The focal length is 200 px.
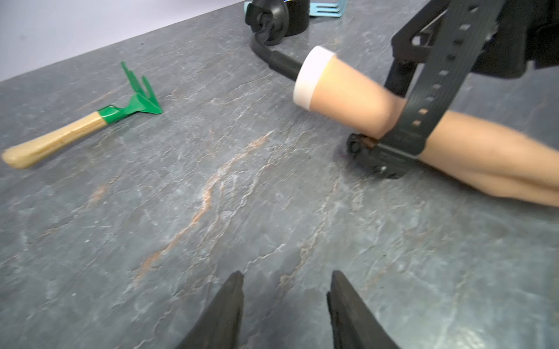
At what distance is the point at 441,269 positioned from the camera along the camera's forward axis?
139 mm

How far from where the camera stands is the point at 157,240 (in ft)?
0.543

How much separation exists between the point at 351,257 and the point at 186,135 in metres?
0.212

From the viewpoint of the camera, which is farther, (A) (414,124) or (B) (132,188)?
(B) (132,188)

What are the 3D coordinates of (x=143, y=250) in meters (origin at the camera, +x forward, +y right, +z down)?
(0.161, -0.114, 0.061)

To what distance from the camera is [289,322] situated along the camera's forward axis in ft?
0.421

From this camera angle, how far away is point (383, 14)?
383 mm

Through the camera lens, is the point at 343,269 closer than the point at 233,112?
Yes

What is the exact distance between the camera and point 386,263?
144 millimetres

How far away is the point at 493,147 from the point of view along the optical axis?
130 mm

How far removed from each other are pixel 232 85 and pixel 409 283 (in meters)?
0.289

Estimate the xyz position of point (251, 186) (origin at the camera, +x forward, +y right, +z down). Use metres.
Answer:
(0.188, -0.029, 0.013)

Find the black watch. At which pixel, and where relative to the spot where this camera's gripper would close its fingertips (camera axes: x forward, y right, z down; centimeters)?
[378,157], offset (5.5, 7.3, -6.1)

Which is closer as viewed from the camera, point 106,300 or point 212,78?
point 106,300

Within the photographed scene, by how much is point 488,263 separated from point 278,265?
0.489ft

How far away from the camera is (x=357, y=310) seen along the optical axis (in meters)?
0.070

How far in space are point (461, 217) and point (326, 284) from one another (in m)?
0.121

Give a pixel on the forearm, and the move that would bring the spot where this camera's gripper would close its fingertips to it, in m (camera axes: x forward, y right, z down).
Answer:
[348, 90], offset (0.053, 0.050, -0.108)

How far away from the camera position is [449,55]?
0.355ft
